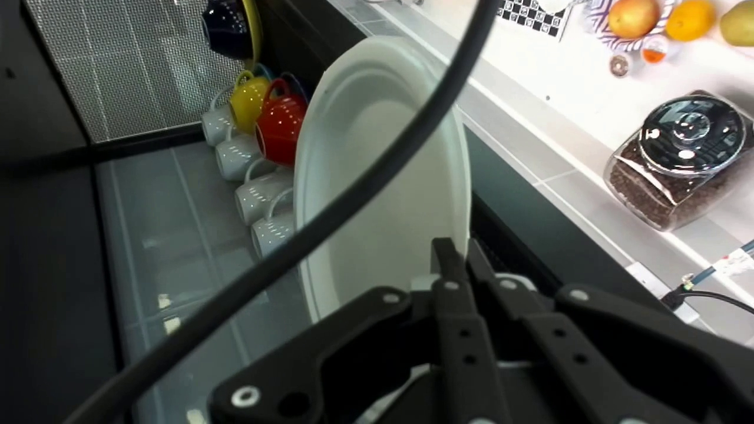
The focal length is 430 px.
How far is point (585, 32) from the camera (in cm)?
89.5
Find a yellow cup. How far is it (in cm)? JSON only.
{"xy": [247, 103], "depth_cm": 61.0}
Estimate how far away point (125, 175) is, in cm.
74.8
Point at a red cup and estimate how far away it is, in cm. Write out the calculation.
Position in the image: (281, 129)
Edge pixels: (271, 160), (291, 74)
Size in the image = sqrt((291 - 271)^2 + (160 - 74)^2) = 88 px
Actual size ≈ 10.7 cm
Depth = focal length * actual size / size in the image = 430 * 10.7 / 88 = 52.3 cm
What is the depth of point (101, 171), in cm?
75.3
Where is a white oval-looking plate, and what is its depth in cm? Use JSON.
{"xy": [406, 218], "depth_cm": 21.2}
